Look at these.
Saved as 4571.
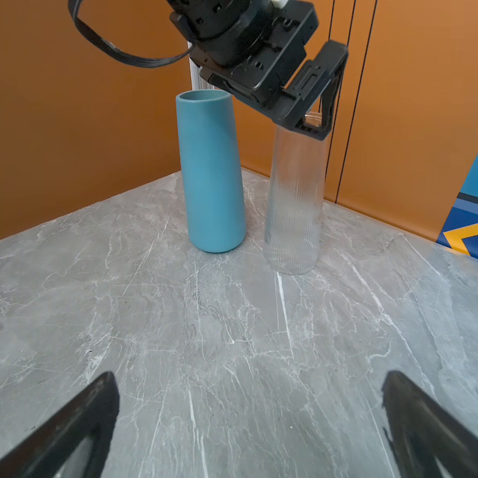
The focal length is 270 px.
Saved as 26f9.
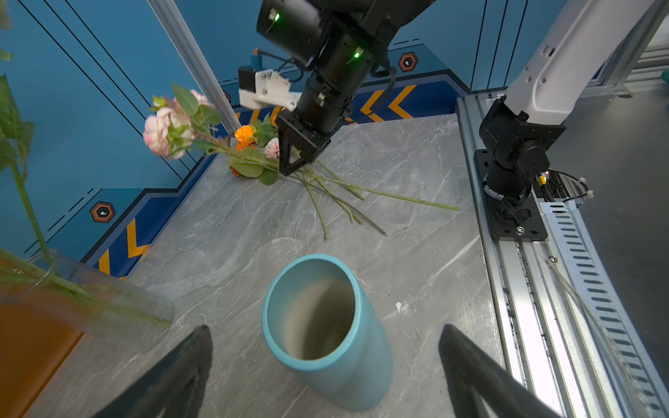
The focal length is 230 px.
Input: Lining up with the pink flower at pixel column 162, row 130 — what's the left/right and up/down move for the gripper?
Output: Left by 221 mm, then up by 29 mm.
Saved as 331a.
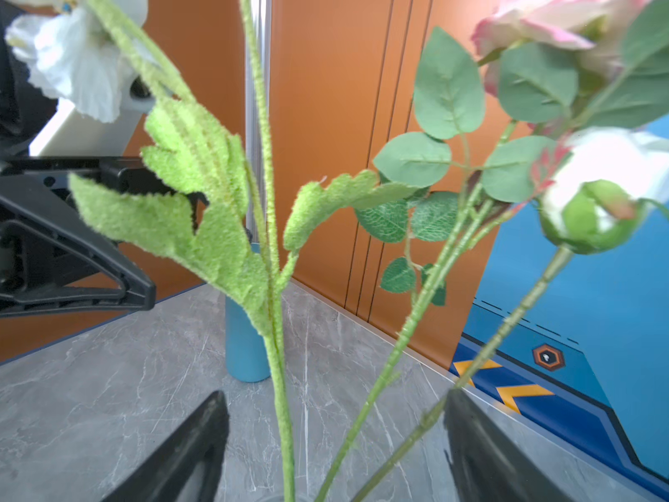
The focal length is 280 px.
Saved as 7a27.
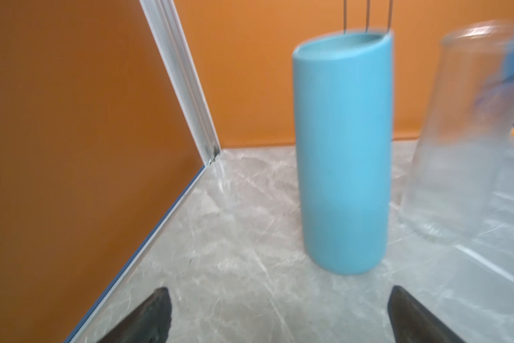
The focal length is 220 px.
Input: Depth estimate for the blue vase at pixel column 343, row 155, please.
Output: Around 172 mm.
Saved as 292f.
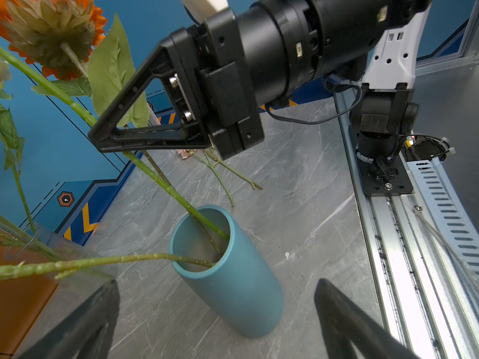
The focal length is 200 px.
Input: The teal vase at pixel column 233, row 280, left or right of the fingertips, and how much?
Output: Right by 16 mm.
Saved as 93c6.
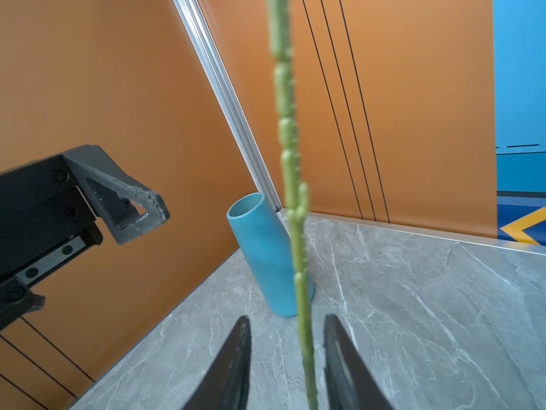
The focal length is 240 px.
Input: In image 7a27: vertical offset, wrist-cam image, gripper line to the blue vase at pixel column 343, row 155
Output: Up by 20 mm.
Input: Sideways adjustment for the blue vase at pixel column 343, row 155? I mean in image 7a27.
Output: Right by 51 mm.
